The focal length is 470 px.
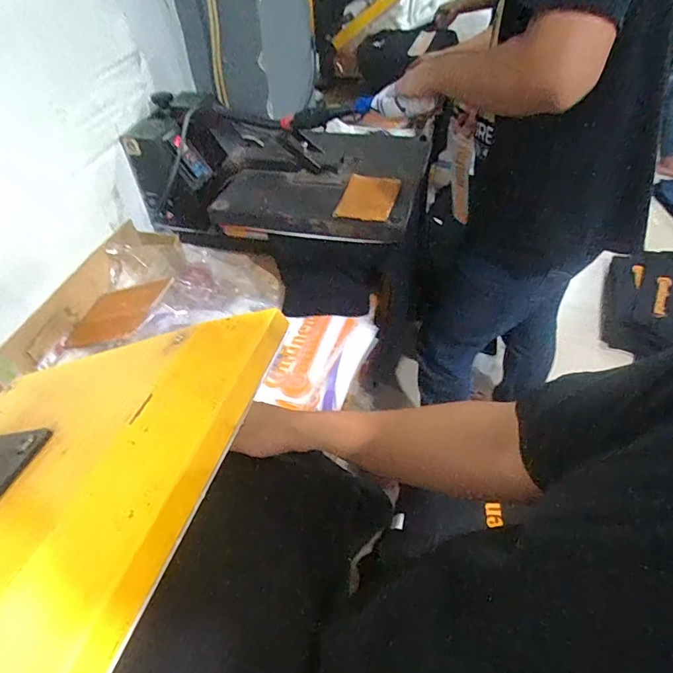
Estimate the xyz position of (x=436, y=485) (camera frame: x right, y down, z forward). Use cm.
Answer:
(9.8, 14.6, 45.9)

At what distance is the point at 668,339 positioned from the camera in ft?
5.952

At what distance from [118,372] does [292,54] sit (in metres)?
1.040

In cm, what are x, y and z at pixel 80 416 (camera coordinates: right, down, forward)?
(-19.0, 5.9, 34.8)

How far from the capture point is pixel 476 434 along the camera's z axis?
425mm

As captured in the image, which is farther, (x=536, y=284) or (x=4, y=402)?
(x=536, y=284)

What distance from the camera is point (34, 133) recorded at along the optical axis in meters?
0.773

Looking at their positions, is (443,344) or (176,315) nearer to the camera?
(176,315)

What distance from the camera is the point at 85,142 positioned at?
86.4cm

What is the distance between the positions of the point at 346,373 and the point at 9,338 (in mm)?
581

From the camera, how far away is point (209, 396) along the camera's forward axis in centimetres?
31.9

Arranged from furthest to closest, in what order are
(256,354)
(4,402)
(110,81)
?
(110,81) → (4,402) → (256,354)

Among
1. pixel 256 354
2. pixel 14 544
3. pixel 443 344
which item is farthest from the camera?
pixel 443 344

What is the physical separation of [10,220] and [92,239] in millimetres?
170

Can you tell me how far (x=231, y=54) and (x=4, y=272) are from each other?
2.265ft

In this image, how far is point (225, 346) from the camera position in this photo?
34.7 cm

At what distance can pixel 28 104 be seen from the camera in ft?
2.467

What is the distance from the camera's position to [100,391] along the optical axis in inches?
14.29

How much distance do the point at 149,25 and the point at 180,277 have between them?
20.32 inches

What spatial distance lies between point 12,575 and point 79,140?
83.1cm

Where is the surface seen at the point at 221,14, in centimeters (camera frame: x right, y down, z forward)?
(-25.1, -70.0, 101.9)

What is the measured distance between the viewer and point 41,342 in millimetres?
825

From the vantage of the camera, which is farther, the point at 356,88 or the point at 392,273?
the point at 356,88
